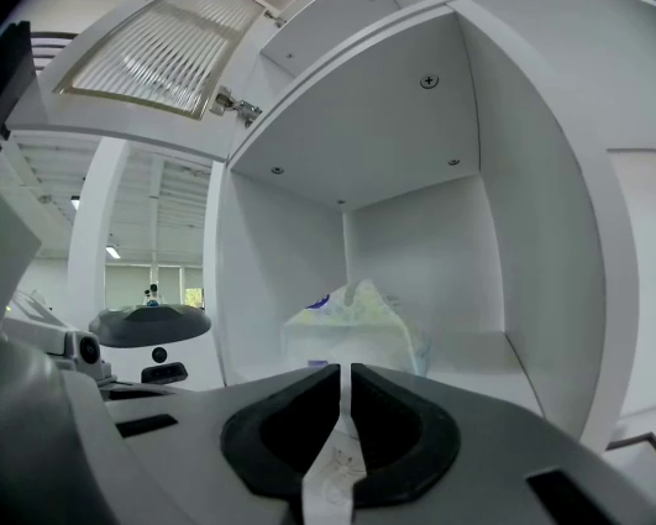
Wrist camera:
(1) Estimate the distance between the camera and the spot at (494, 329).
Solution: Close to 7.6 inches.
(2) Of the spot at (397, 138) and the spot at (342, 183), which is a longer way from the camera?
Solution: I'd go with the spot at (342, 183).
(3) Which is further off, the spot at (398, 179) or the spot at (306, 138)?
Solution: Probably the spot at (398, 179).
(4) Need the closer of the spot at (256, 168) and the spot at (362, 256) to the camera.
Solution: It's the spot at (256, 168).
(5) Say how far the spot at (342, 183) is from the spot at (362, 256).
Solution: ~5.8 inches
